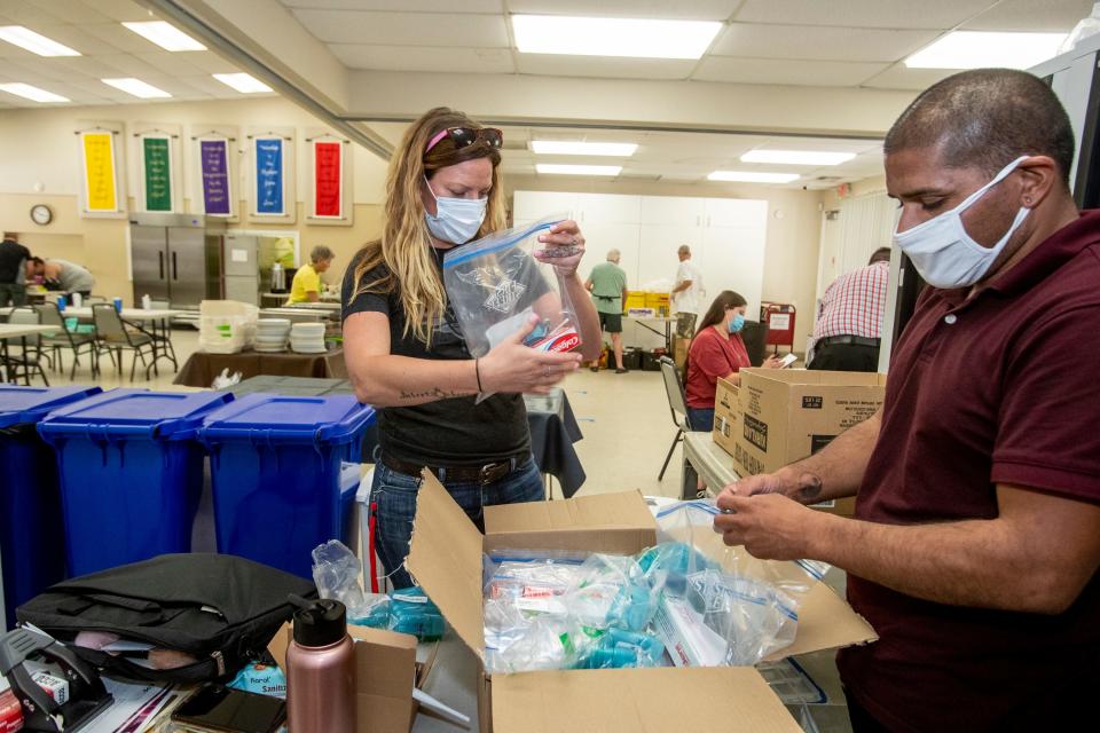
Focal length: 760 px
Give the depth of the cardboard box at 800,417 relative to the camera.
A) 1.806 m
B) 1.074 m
A
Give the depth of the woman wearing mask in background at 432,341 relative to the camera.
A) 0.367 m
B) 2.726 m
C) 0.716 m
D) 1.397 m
D
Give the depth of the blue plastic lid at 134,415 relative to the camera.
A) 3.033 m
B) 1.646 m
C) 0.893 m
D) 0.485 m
B
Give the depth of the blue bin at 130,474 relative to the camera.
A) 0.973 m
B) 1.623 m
B
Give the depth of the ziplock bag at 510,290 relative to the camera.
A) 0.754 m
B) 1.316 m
B
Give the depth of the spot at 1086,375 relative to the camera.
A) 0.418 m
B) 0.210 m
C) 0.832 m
C
